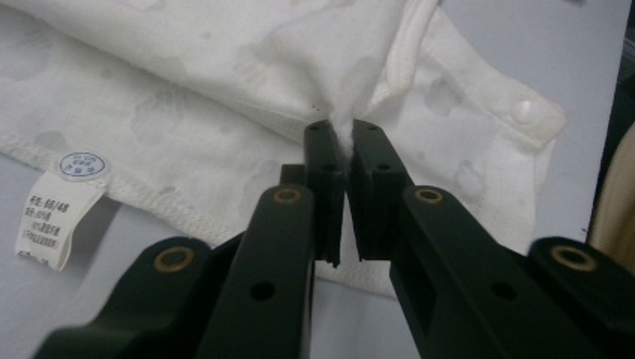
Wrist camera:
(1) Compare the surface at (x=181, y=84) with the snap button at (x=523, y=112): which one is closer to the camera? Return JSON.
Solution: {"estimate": "surface at (x=181, y=84)"}
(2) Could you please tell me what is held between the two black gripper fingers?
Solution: A pinched-up part of the white fabric is between the gripper fingers.
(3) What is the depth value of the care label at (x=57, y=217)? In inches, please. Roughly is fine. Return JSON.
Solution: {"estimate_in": 4}
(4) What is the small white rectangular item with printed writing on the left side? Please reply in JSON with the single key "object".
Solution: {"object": "clothing label"}
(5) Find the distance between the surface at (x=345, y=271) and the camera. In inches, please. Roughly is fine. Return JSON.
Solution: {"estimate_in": 4}
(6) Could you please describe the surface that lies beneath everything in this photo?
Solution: It is a plain, smooth, light grey surface, like a tabletop.
